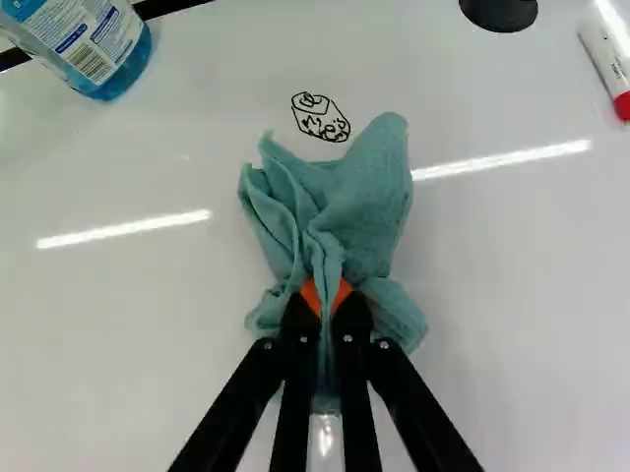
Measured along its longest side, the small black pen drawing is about seven centimetres.
